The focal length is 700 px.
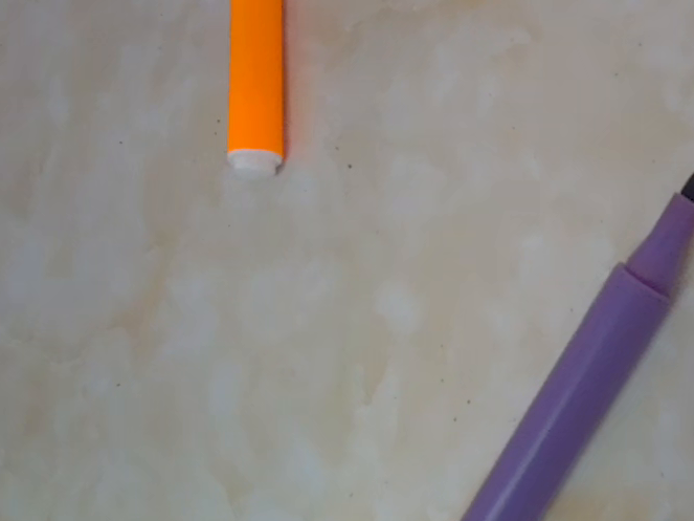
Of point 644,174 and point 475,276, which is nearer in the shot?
point 644,174

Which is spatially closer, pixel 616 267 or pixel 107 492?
pixel 616 267

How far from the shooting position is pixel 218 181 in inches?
10.66

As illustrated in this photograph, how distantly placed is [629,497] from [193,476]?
0.493 ft

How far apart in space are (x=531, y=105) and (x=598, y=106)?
2.0 cm

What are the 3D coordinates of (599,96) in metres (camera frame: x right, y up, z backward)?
(0.062, 0.039, -0.167)

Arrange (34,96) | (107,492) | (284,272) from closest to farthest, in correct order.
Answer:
1. (284,272)
2. (107,492)
3. (34,96)

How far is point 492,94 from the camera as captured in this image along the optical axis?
0.629ft

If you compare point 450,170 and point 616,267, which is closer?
point 616,267

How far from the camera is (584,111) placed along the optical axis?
17.0 cm

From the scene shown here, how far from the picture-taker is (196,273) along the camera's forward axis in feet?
0.889

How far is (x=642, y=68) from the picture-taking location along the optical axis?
15.9 cm

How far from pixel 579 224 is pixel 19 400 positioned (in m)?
0.248

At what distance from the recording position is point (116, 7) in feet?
1.107

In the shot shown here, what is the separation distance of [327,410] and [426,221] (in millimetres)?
59

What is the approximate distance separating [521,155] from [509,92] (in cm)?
1.8

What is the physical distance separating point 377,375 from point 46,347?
0.168m

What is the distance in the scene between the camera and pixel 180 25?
302 mm

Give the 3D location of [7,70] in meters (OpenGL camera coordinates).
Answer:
(-0.142, 0.082, -0.393)

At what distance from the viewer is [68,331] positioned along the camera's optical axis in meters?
0.320

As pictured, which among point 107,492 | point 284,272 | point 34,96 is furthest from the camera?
point 34,96

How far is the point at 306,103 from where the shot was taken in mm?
245

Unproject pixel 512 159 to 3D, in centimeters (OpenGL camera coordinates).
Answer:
(4.3, 2.5, -18.4)
